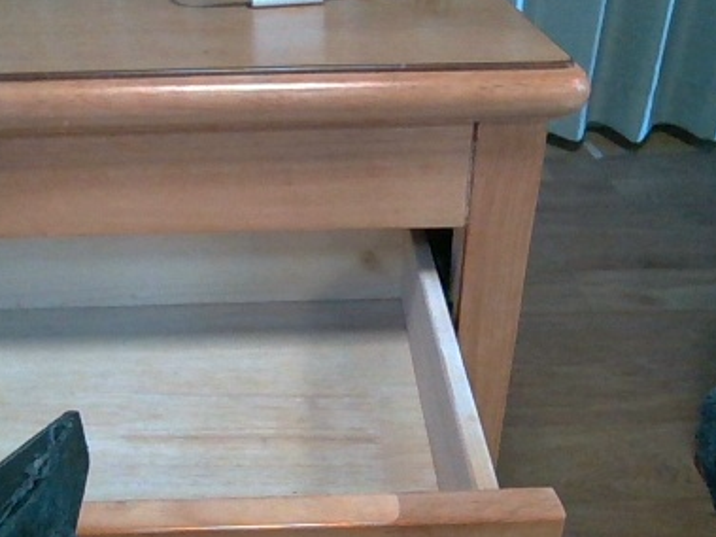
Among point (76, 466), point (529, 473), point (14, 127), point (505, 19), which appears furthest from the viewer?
point (529, 473)

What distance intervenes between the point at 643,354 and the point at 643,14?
0.742 metres

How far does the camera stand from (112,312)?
20.23 inches

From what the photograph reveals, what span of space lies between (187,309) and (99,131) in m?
0.185

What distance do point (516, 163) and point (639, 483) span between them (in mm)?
526

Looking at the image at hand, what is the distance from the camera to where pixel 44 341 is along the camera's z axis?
1.603 feet

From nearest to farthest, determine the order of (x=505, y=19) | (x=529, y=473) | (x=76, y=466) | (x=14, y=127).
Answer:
(x=76, y=466)
(x=14, y=127)
(x=505, y=19)
(x=529, y=473)

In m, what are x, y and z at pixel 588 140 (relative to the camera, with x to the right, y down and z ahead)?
(0.464, -0.258, 1.537)

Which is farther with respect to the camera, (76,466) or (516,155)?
(516,155)

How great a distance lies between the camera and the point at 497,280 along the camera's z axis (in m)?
0.435

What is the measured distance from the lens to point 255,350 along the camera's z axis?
0.484 meters

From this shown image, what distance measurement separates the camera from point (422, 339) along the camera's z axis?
0.435 meters

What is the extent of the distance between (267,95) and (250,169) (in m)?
0.045

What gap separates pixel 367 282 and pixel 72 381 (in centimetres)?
20.4

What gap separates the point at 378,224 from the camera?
40.8 centimetres

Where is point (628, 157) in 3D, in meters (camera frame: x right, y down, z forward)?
(0.522, -0.214, 1.478)

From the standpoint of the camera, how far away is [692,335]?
1.001 meters

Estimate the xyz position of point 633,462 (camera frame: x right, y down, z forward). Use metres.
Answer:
(0.292, 0.206, 0.813)

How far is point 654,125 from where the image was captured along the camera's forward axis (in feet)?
5.152

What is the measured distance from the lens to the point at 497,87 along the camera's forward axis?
364 mm

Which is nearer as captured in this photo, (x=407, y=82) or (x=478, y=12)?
(x=407, y=82)

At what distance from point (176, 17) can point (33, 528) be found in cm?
42.1
